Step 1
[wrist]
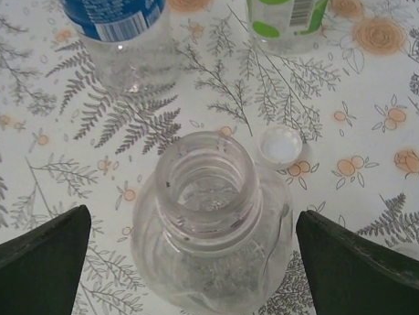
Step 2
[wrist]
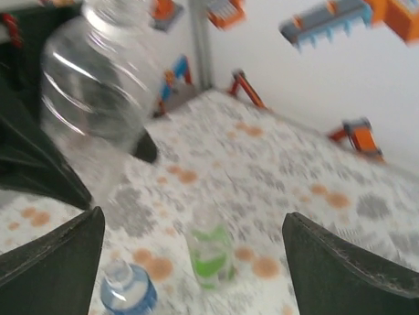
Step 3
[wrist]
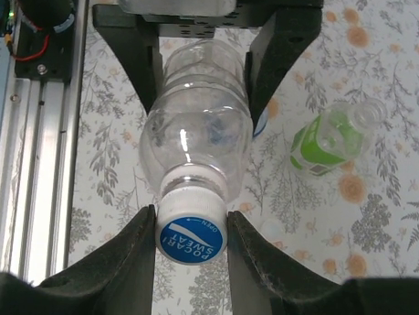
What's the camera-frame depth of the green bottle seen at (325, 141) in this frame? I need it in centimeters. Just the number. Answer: 40.8
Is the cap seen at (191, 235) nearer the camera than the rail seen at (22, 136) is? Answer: Yes.
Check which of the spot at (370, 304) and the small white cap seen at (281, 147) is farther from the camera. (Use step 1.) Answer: small white cap seen at (281, 147)
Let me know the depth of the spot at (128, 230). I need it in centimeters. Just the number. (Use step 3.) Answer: 11.4
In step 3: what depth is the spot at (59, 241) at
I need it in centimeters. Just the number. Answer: 41.4
